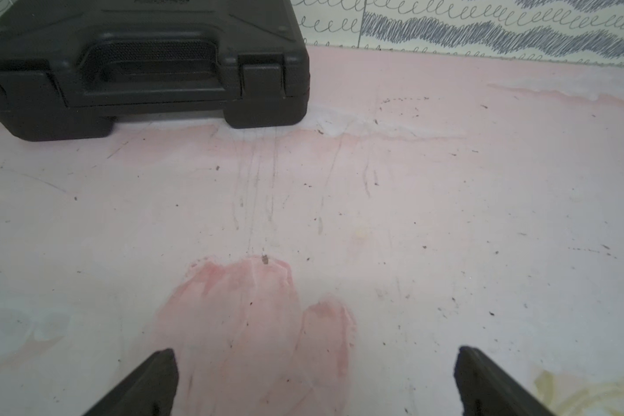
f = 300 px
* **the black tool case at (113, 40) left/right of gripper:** left
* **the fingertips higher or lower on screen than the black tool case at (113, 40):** lower
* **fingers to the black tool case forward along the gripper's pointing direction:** 19.0 centimetres
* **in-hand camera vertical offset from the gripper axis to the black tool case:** 8.6 centimetres up
